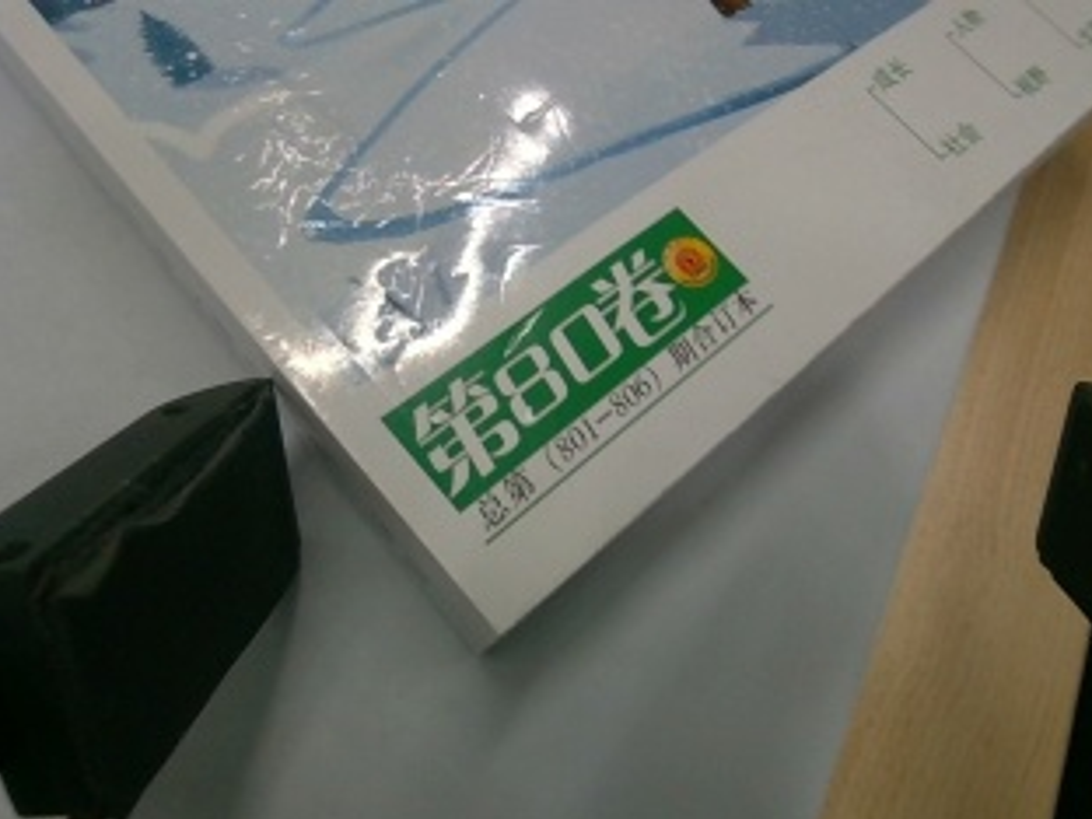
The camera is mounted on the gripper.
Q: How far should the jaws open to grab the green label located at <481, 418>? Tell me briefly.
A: 1.6 centimetres
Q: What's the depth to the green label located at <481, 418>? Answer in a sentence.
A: It's about 10.4 centimetres away.
